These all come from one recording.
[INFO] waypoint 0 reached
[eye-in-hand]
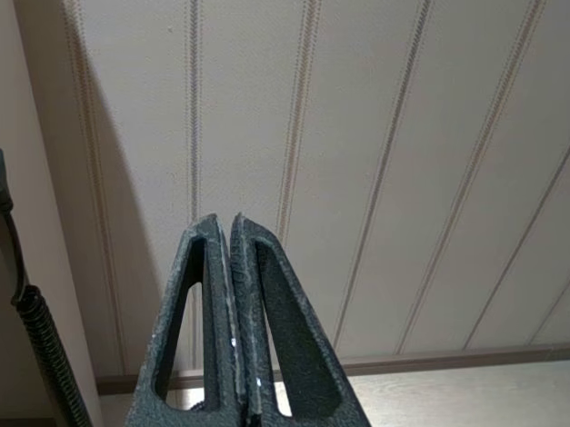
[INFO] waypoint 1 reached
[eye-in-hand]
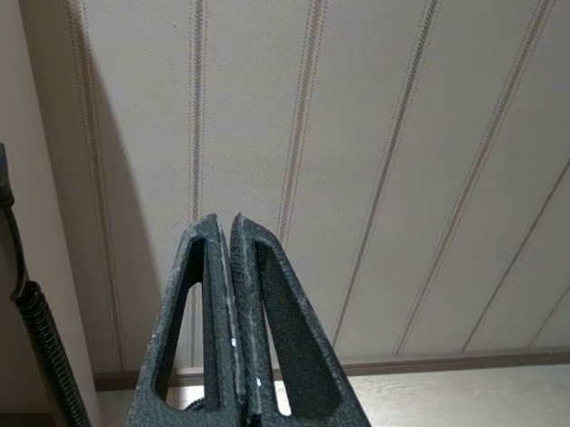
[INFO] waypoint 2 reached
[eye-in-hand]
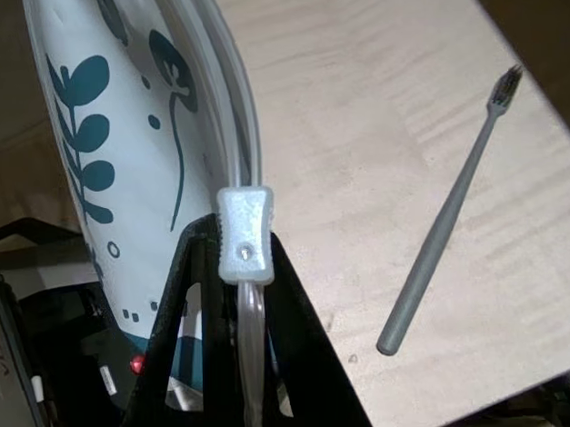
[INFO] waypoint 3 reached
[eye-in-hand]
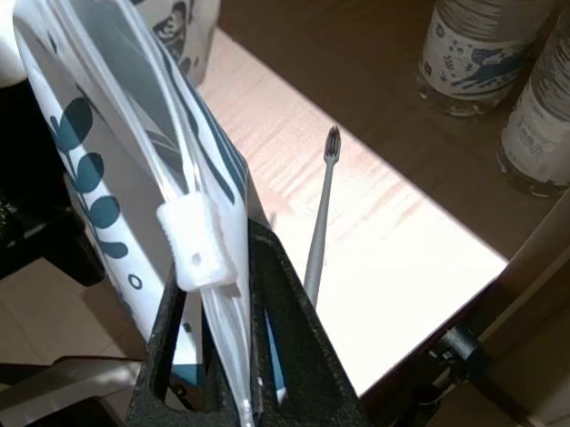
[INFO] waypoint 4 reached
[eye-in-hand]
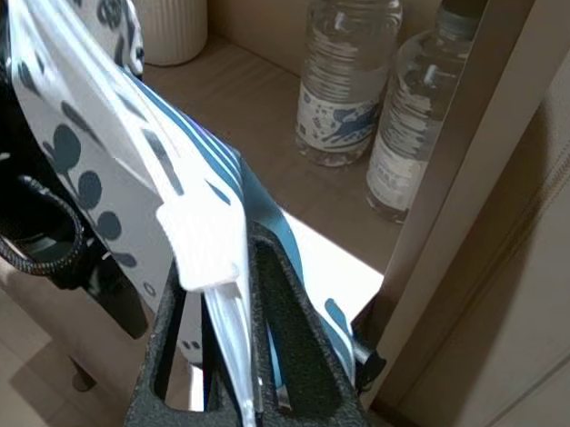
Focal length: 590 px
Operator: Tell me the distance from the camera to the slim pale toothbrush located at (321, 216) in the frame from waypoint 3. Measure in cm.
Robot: 44.0 cm
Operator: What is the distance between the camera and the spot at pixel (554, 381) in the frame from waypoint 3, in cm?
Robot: 91.7 cm
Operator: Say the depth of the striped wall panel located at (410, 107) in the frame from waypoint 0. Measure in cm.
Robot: 90.5 cm
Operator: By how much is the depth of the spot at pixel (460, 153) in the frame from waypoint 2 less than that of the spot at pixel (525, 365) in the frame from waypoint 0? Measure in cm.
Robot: 128.0 cm
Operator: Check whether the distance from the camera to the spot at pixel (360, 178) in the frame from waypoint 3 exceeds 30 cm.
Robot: Yes
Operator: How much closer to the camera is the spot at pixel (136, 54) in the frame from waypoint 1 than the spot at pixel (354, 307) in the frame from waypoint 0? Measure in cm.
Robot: 57.7 cm
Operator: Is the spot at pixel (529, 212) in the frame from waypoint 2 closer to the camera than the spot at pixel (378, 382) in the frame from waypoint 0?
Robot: Yes
